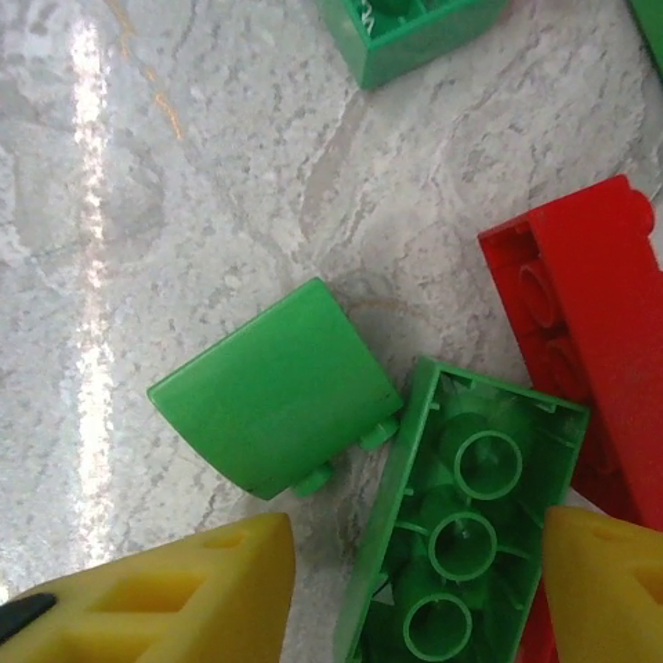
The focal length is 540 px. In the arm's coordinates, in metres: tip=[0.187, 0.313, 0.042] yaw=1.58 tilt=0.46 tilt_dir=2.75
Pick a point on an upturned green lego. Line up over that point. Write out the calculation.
Upturned green lego: pixel (470, 531)
Going straight down, the gripper lands at: (410, 519)
Gap right in the picture ≈ 0.012 m
Gap up in the picture ≈ -0.003 m
Picture right, in the arm's axes = (cos(yaw), sin(yaw)) = (cos(1.58), sin(1.58)) = (-0.009, 1.000)
Picture up, in the arm's axes = (-sin(yaw), cos(yaw)) = (-1.000, -0.009)
Move = gap right × picture right + gap up × picture up = 0.012 × (-0.009, 1.000) + (-0.003) × (-1.000, -0.009) = (0.003, 0.012) m
Target = tip + move = (0.187, 0.313) + (0.003, 0.012) = (0.190, 0.325) m
Distance to move = √(0.003² + 0.012²) = 0.012 m
Lined up already (within 0.02 m)? 0.012 < 0.02, so yes
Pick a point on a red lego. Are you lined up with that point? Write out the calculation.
Red lego: pixel (612, 359)
Going straight down, the gripper lands at: (410, 519)
Gap right in the picture ≈ 0.033 m
Gap up in the picture ≈ 0.030 m
Picture right, in the arm's axes = (cos(yaw), sin(yaw)) = (cos(1.58), sin(1.58)) = (-0.009, 1.000)
Picture up, in the arm's axes = (-sin(yaw), cos(yaw)) = (-1.000, -0.009)
Move = gap right × picture right + gap up × picture up = 0.033 × (-0.009, 1.000) + 0.030 × (-1.000, -0.009) = (-0.030, 0.033) m
Target = tip + move = (0.187, 0.313) + (-0.030, 0.033) = (0.157, 0.346) m
Distance to move = √((-0.030)² + 0.033²) = 0.045 m
Lined up (within 0.02 m)? 0.045 ≥ 0.02, so no
